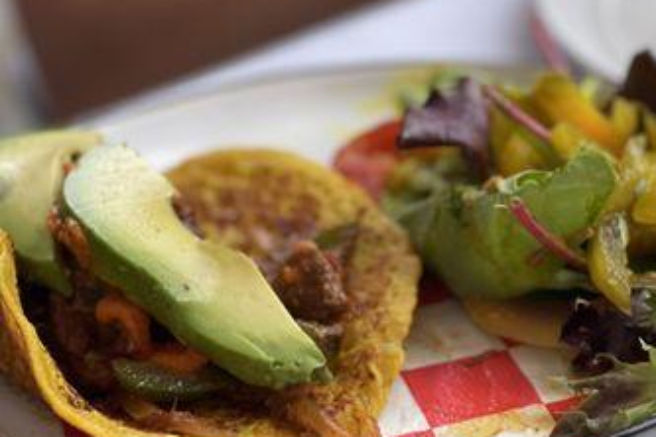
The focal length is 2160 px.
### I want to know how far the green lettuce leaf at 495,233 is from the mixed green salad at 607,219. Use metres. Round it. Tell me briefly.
~0.03 m

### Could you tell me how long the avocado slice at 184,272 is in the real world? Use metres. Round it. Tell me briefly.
About 0.09 m.

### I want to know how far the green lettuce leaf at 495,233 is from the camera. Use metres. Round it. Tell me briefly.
About 0.65 m.

